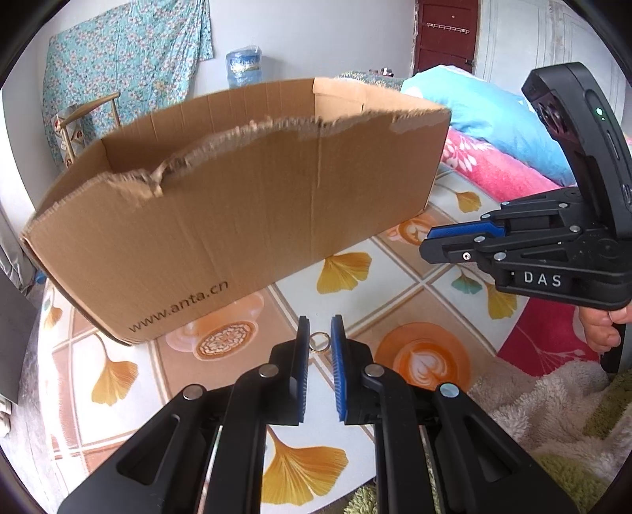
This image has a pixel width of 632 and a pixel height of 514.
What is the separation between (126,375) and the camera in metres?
0.11

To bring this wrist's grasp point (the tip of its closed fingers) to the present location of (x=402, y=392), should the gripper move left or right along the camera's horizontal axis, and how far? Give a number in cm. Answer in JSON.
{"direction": "right", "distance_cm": 2.5}

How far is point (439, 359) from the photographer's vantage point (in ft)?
0.41

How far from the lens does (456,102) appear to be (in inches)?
13.20

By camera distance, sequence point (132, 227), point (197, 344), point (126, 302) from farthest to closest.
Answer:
point (197, 344) → point (126, 302) → point (132, 227)

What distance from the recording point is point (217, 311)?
148 mm

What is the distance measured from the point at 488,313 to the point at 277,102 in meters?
0.32

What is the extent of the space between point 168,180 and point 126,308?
7.9 cm

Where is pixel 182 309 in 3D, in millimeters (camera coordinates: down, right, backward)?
(26, -81, -130)

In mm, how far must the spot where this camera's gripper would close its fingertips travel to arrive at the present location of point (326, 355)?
16

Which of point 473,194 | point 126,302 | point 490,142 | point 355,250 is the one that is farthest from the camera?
point 490,142

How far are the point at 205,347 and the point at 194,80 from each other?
1.82 meters

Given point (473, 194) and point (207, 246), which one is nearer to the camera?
point (207, 246)

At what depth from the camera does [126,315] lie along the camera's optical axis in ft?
0.35

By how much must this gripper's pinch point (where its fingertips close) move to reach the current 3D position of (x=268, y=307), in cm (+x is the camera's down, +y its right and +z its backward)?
(-0.8, -3.0, -2.1)

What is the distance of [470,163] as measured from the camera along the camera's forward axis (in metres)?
0.31

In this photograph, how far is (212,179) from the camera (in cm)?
9.0

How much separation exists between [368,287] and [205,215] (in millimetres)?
112

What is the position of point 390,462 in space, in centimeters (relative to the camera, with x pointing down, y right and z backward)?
(4.2, 1.6, -3.8)

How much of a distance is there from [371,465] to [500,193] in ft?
1.21

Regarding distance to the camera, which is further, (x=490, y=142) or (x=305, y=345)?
(x=490, y=142)

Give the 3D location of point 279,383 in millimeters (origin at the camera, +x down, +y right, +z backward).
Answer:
(37, -12, -69)

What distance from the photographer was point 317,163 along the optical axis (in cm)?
11.6

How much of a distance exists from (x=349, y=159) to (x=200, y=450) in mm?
145

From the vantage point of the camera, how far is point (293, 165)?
0.11 m

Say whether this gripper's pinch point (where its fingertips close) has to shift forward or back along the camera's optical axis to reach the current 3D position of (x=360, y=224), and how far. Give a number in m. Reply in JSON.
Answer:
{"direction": "forward", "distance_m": 0.045}

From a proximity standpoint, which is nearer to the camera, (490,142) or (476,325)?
(476,325)
